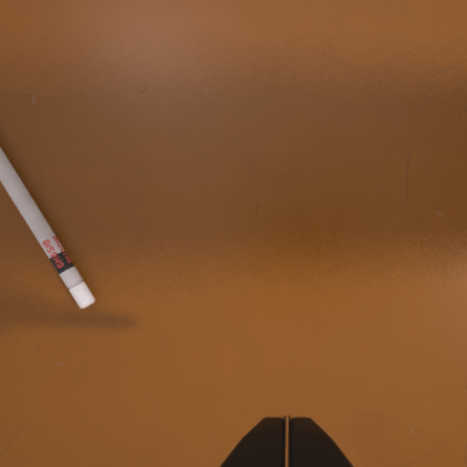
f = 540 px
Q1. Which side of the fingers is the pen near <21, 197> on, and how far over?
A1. That's 126 millimeters left.

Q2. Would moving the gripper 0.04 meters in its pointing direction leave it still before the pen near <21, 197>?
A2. Yes

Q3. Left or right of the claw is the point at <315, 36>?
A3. Looks like right.

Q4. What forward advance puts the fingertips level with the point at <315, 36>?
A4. 101 millimeters more.

